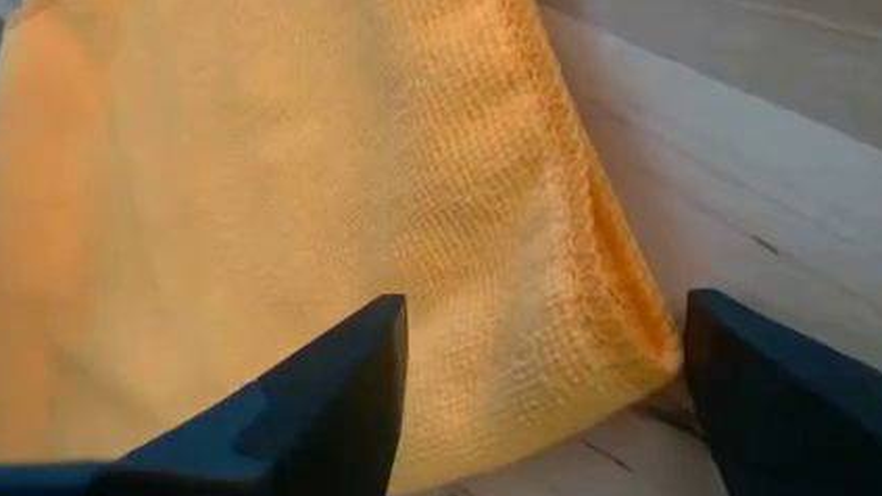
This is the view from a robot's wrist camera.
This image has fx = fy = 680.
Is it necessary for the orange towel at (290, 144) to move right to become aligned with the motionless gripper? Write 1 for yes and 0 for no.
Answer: 1
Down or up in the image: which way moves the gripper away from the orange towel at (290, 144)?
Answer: Down
